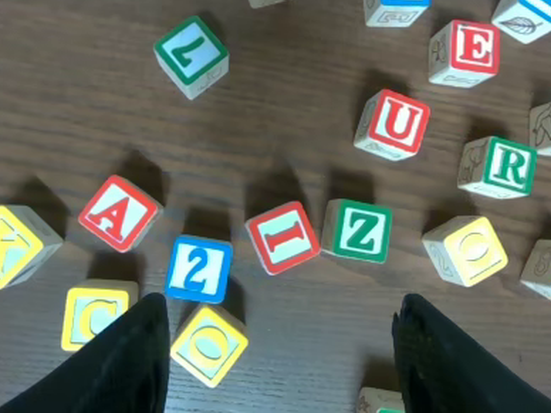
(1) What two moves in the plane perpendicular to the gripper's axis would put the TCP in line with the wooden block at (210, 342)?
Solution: The in-plane displacement from the gripper axis to the wooden block at (210, 342) amounts to 3.3 centimeters left and 11.1 centimeters down.
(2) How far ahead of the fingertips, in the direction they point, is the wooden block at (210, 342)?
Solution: Roughly 9.5 centimeters ahead of the tips.
